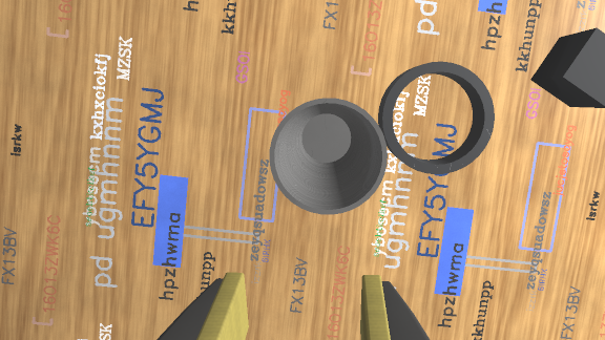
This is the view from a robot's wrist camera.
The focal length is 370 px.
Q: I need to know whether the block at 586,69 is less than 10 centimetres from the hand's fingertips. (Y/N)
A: N
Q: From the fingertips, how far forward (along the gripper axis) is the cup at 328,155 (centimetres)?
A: 21.2 centimetres
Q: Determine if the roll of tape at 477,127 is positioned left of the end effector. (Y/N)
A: N
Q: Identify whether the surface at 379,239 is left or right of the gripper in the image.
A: right
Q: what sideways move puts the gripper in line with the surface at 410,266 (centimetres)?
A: right by 7.5 centimetres
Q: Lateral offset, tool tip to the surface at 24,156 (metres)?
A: left by 0.262 metres
